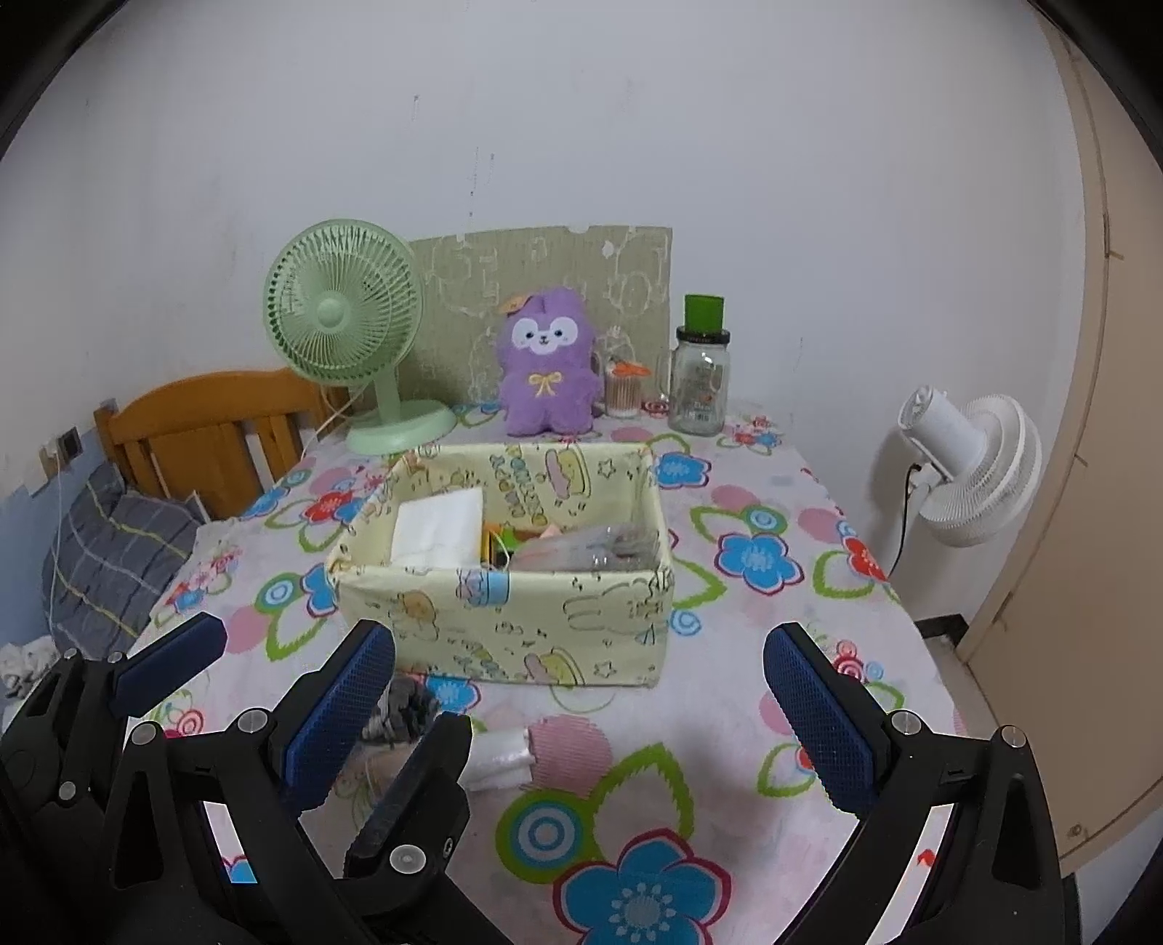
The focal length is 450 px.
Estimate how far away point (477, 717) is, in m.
0.249
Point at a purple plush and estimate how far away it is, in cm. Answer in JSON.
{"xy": [551, 388], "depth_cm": 57.3}
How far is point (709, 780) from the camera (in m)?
0.207
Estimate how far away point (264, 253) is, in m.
0.572
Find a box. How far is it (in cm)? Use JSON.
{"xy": [559, 628], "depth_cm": 23.4}
